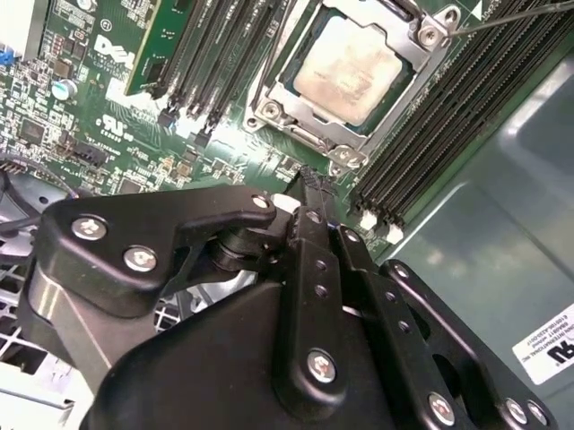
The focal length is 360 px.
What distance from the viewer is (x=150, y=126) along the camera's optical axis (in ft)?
0.64

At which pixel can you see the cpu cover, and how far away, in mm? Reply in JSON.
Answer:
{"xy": [409, 40], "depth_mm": 167}

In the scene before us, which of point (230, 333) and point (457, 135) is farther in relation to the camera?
point (457, 135)

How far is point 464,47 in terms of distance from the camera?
0.17m

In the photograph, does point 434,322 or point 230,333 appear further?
point 434,322

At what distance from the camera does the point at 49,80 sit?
0.18 m

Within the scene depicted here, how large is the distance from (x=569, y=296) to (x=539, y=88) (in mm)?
115

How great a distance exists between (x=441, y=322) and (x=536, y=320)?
0.206 feet

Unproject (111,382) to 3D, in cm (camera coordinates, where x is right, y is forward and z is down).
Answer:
(-2.6, 5.2, 2.5)

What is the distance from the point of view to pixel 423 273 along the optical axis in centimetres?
20.2

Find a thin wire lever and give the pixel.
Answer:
(511, 16)

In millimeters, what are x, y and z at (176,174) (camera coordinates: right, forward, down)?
(-64, 208, -23)

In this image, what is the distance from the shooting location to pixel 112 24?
0.17 meters

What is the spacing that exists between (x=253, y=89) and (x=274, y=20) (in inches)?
1.32

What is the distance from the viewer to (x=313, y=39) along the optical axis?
0.17 m

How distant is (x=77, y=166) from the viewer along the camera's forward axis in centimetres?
20.6

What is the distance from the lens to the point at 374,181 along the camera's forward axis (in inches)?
8.27

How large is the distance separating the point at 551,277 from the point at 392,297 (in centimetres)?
8.7
